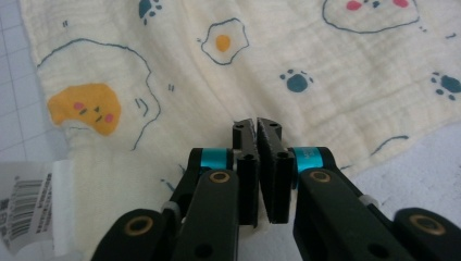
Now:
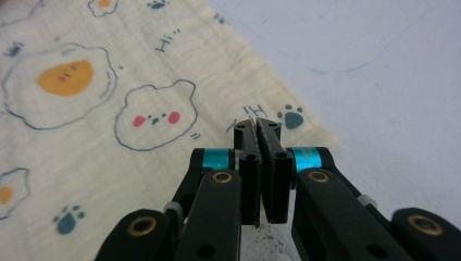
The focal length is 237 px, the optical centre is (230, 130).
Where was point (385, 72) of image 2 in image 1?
out of view
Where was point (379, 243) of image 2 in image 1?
on the gripper
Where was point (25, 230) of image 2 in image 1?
[219, 110]
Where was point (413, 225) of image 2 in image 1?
on the gripper
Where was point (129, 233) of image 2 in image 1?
on the gripper
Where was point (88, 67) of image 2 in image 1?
out of view
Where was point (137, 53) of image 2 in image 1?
out of view
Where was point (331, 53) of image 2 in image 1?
out of view
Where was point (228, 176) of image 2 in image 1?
on the gripper
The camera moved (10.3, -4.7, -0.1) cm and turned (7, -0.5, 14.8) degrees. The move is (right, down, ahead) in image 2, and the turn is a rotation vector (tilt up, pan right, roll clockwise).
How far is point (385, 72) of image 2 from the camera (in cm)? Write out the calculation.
Match in image 1: out of view, so can't triangulate
Estimated depth: about 14.1 cm
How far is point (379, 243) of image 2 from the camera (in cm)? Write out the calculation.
Match in image 1: it moves with the camera, so can't triangulate
Estimated depth: about 4.7 cm
